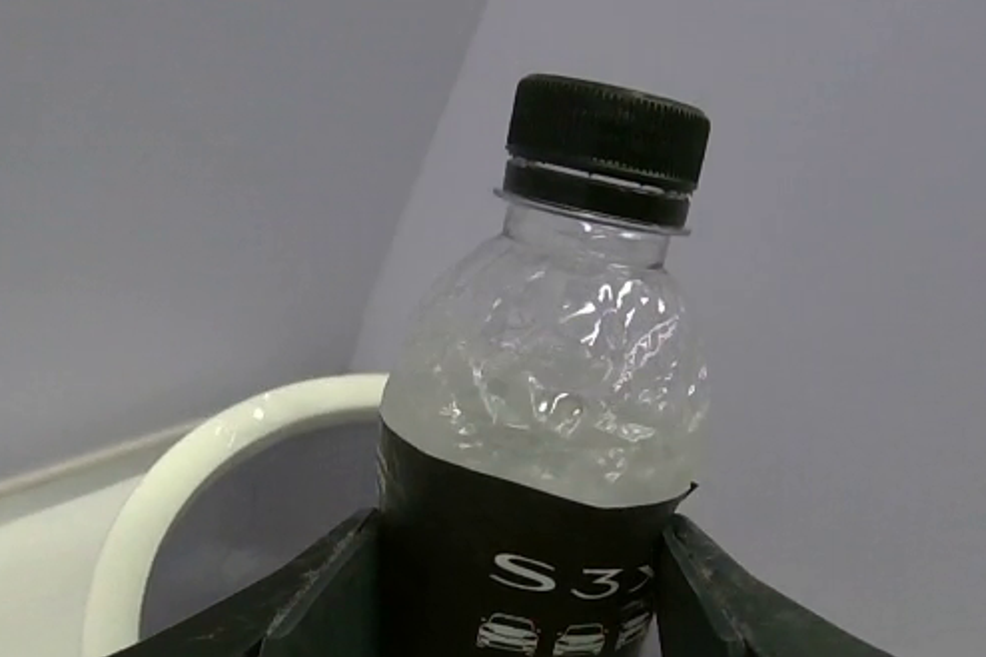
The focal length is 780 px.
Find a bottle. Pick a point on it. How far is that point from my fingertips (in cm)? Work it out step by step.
Where the fingertips would meet: at (527, 529), depth ≈ 14.9 cm
Bottle: at (545, 404), depth ≈ 11.1 cm
Forward = object depth - fingertip depth = 11.1 - 14.9 = -3.8 cm
Right of the fingertips ≈ 0.4 cm
Down from the fingertips ≈ -2.2 cm
Total distance = √(forward² + right² + down²) = √((-3.8)² + 0.4² + (-2.2)²) = 4.4 cm
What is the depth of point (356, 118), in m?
0.526
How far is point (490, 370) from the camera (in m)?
0.112
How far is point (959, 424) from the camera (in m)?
0.438
